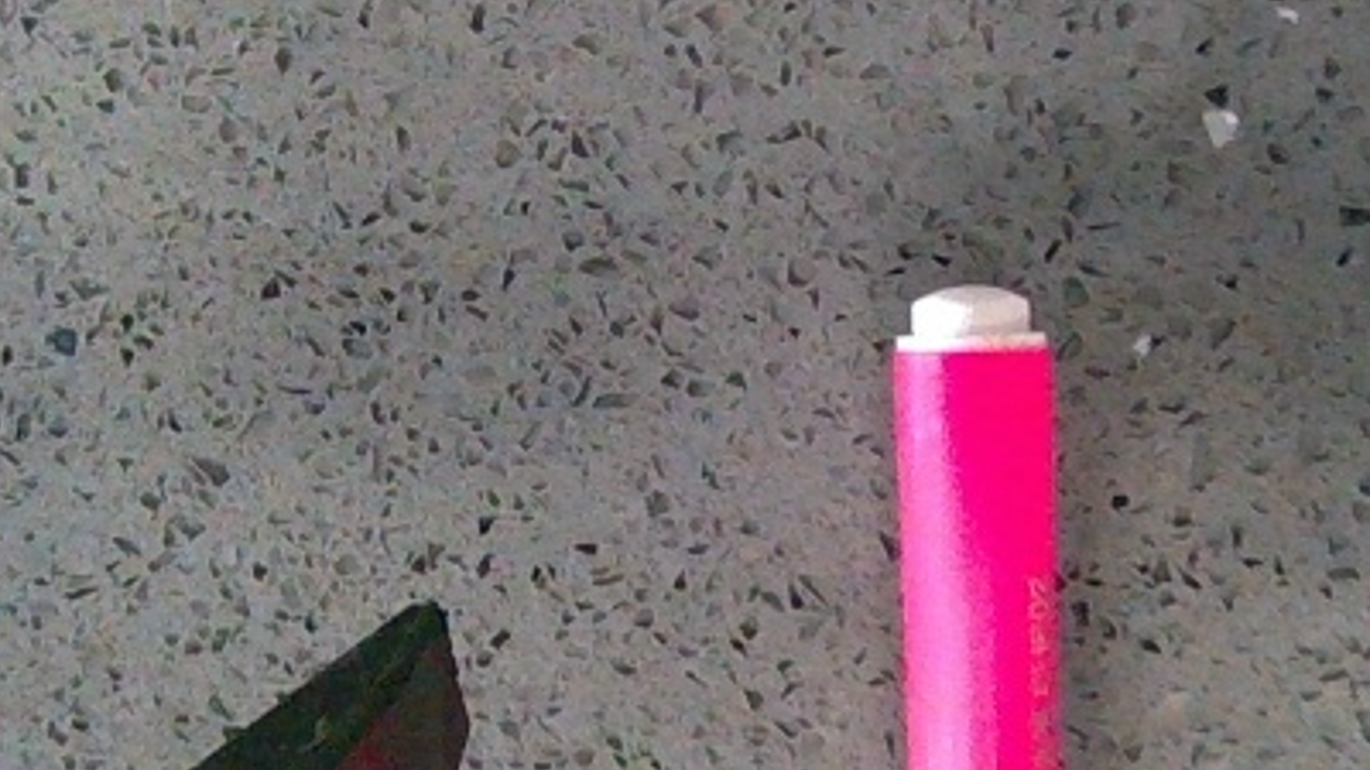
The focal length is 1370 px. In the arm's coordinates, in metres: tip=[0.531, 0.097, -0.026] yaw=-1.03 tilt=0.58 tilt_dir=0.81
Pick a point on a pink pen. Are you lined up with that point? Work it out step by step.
Pink pen: at (984, 706)
Going straight down, the gripper lands at: (1018, 588)
Gap right in the image ≈ -0.003 m
Gap up in the image ≈ -0.012 m
Image right, in the arm's axes = (cos(yaw), sin(yaw)) = (cos(-1.03), sin(-1.03)) = (0.515, -0.857)
Image up, in the arm's axes = (-sin(yaw), cos(yaw)) = (0.857, 0.515)
Move = gap right × image right + gap up × image up = -0.003 × (0.515, -0.857) + (-0.012) × (0.857, 0.515) = (-0.012, -0.004) m
New position = tip + move = (0.531, 0.097) + (-0.012, -0.004) = (0.519, 0.093) m
Distance to move = √((-0.012)² + (-0.004)²) = 0.013 m
Lined up (within 0.02 m)? 0.013 < 0.02, so yes
